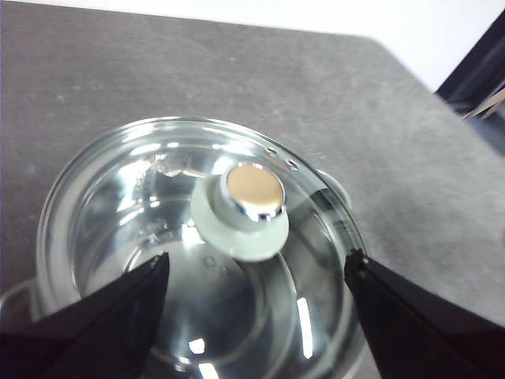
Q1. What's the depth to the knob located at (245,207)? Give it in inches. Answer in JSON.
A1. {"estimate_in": 8.6}

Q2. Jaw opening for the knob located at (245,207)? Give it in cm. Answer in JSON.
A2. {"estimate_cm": 5.9}

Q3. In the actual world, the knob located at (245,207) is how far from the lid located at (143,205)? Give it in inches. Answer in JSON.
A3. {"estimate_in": 5.4}

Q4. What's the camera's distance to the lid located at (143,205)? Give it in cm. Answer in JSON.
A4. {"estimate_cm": 31.9}

